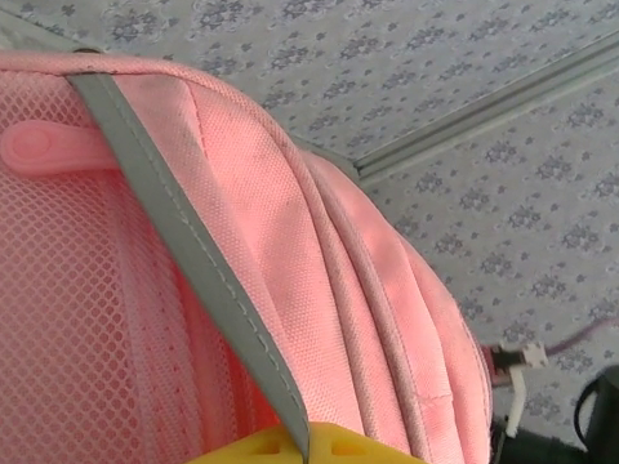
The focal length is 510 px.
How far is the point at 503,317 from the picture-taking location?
0.827 metres

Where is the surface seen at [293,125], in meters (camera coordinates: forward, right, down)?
(0.773, -0.025, -0.160)

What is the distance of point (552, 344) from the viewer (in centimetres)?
78.4

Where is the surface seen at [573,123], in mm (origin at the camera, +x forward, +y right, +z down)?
(800, 405, -167)

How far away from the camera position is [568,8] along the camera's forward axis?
66.5cm

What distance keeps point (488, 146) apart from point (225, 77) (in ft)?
1.552

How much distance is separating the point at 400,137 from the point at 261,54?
0.385 metres

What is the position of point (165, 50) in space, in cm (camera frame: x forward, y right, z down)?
(54.7, -15.5, -19.4)

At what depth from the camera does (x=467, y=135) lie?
881mm

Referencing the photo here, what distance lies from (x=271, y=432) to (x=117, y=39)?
52.1 centimetres

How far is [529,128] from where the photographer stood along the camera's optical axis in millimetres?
833

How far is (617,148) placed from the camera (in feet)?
2.507

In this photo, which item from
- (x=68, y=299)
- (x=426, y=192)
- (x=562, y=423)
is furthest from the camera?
(x=426, y=192)

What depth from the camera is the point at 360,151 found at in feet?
3.031

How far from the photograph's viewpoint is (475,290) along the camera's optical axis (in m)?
0.856

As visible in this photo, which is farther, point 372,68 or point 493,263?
point 493,263

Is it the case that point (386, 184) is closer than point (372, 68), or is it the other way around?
point (372, 68)

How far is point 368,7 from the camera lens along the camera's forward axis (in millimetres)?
566

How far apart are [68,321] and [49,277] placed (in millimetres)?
12

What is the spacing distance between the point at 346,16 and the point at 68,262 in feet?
1.703

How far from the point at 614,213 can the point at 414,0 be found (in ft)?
1.445

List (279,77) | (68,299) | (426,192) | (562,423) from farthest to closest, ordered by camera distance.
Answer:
(426,192) → (562,423) → (279,77) → (68,299)
